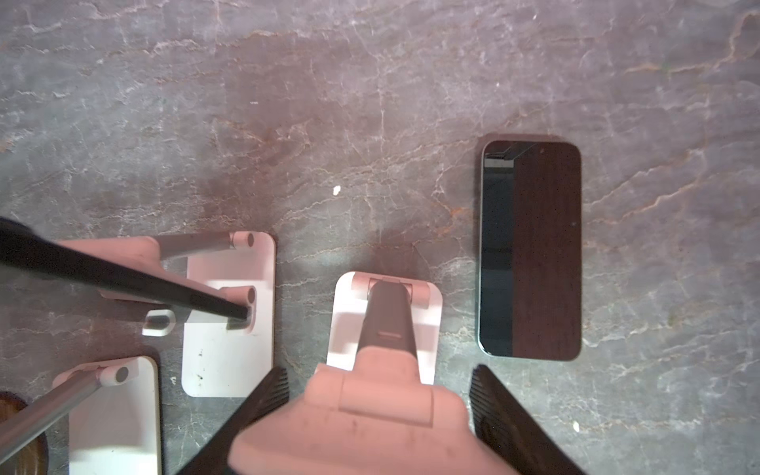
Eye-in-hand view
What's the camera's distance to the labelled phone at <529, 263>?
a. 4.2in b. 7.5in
b. 7.5in
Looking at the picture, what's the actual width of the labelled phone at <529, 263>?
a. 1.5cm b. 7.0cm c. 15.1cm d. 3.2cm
b. 7.0cm
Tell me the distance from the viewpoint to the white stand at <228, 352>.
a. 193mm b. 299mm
a. 193mm
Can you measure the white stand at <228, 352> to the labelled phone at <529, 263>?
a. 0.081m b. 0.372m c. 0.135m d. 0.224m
d. 0.224m
